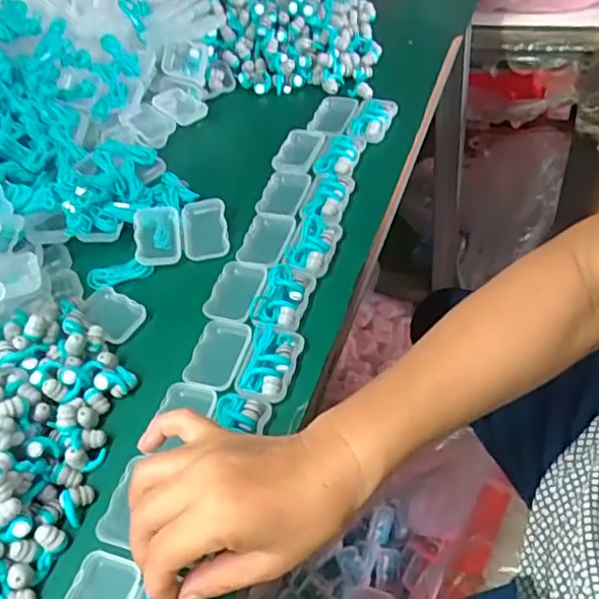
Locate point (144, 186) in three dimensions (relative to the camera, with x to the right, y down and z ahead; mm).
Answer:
(-145, -106, 575)

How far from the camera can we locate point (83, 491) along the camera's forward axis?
381 mm

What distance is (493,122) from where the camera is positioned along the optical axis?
993 millimetres

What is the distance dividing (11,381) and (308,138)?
1.137 ft

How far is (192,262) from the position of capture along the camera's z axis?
1.658 feet

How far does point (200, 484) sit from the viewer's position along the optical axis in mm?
296

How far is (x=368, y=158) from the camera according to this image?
573mm

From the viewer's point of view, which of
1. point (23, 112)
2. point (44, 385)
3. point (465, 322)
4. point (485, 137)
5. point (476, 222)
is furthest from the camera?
point (476, 222)

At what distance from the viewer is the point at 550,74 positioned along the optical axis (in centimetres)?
86.9

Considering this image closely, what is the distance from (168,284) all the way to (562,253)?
300mm

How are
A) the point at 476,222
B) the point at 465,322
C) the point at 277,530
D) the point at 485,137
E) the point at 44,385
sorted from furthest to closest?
the point at 476,222, the point at 485,137, the point at 44,385, the point at 465,322, the point at 277,530

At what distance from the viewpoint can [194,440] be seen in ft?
1.090

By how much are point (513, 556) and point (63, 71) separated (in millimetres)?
647

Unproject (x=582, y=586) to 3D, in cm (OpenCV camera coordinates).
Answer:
(17.5, 17.7, 37.0)

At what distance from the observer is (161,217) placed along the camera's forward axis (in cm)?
53.1

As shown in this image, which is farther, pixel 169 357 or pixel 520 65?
pixel 520 65

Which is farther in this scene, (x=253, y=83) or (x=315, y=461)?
(x=253, y=83)

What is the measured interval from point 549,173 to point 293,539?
92.3cm

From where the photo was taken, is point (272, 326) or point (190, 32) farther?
point (190, 32)

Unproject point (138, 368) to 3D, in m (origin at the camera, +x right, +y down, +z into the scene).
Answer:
(-0.118, 0.051, 0.446)

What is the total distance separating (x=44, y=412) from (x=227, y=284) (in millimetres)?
162

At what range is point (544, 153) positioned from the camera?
45.22 inches

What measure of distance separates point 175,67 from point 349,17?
0.677 feet
